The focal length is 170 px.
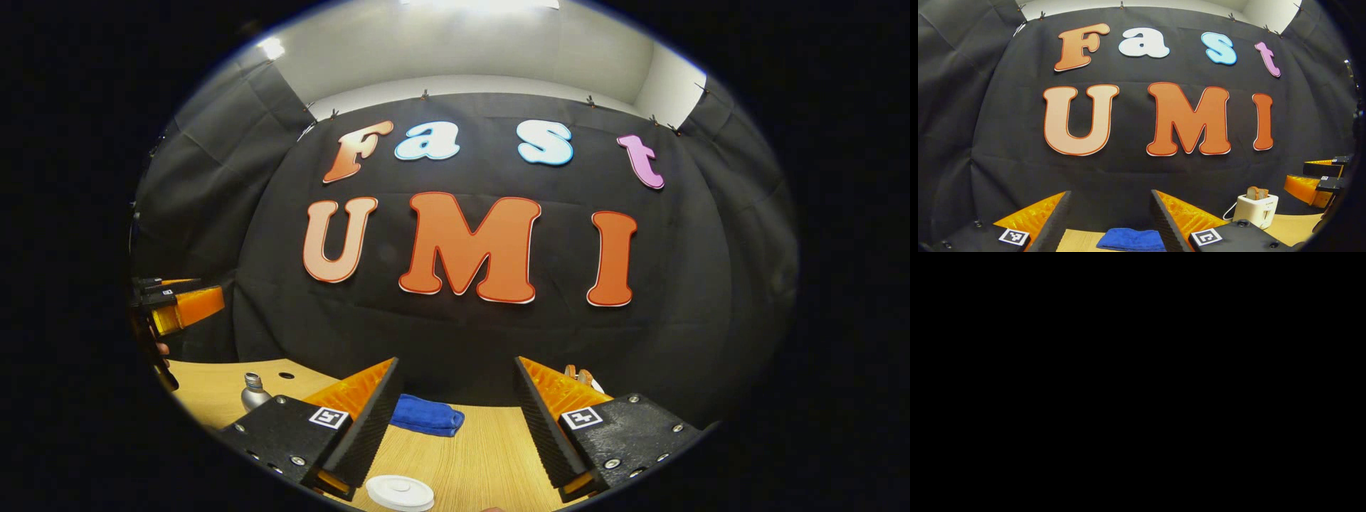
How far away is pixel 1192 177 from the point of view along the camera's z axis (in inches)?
24.55

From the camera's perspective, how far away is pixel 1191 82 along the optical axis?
70.5cm

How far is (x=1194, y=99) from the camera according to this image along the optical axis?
2.238ft

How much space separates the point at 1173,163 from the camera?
63.7 centimetres

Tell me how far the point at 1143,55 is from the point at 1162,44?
125 mm

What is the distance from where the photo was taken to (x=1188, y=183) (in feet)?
2.028

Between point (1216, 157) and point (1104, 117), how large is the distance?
1.629 feet

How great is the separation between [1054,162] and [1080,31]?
77.3 cm

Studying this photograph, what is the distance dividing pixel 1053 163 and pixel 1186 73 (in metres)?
0.718

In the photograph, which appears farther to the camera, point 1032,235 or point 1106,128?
point 1106,128

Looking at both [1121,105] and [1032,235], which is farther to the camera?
[1121,105]

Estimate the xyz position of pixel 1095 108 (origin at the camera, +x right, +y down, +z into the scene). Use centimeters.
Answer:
(-18.5, -7.7, 65.5)

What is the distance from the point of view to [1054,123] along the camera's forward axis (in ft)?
2.041

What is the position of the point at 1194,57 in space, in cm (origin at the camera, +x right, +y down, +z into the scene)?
(27.2, -36.7, 73.5)

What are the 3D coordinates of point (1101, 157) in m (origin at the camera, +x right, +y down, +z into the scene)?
(-0.156, 0.139, 0.635)

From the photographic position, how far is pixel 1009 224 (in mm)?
67

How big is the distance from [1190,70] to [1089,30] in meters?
0.576

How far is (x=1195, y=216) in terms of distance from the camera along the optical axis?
0.106 m

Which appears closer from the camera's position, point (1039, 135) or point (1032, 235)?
point (1032, 235)

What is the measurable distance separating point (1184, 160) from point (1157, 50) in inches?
22.71

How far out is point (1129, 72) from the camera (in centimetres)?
70.9
